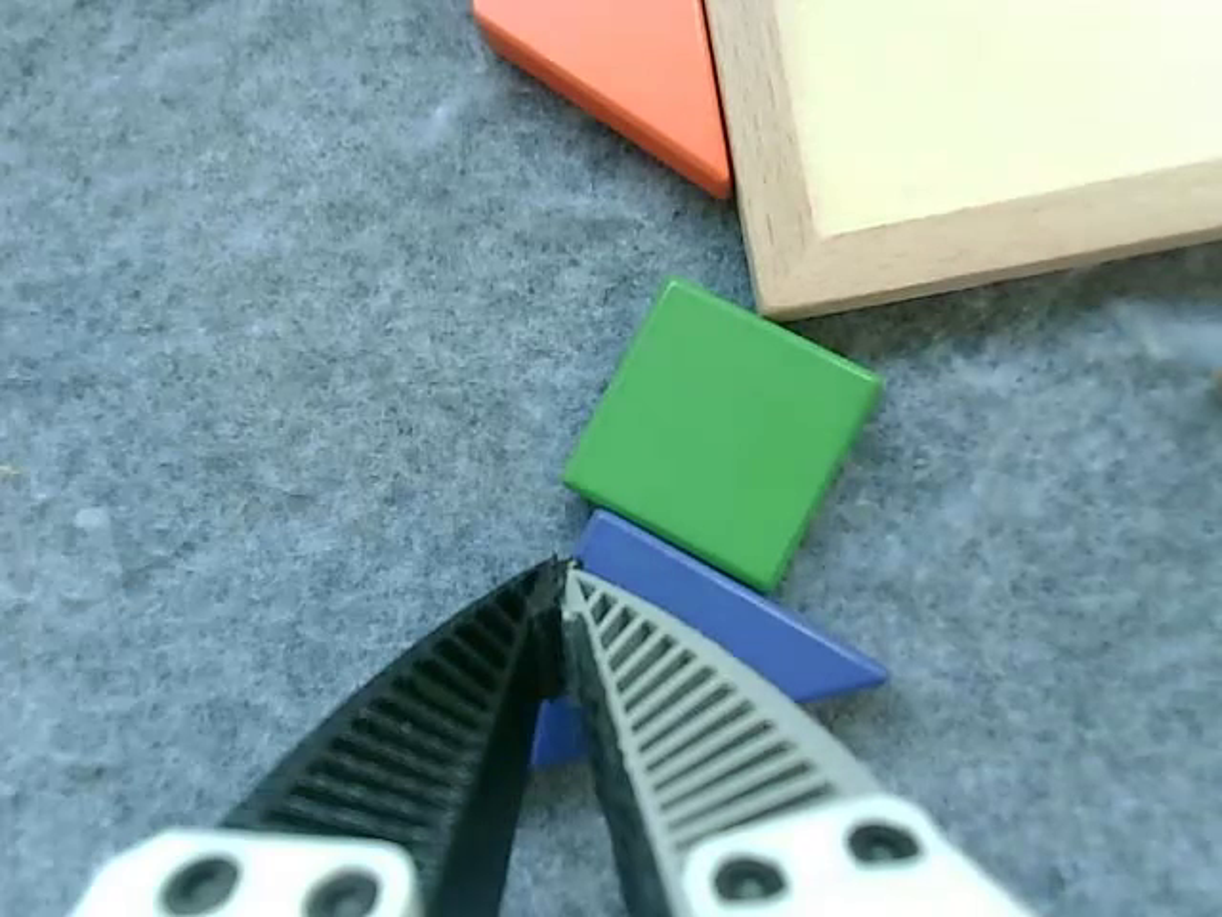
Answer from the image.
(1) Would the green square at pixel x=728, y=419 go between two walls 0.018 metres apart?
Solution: no
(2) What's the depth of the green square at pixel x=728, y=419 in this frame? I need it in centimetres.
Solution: I'd say 12.5 centimetres.
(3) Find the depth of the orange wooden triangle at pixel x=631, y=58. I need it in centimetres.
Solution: Its depth is about 13.1 centimetres.
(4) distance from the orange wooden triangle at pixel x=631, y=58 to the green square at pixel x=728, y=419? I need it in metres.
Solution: Looks like 0.057 metres.
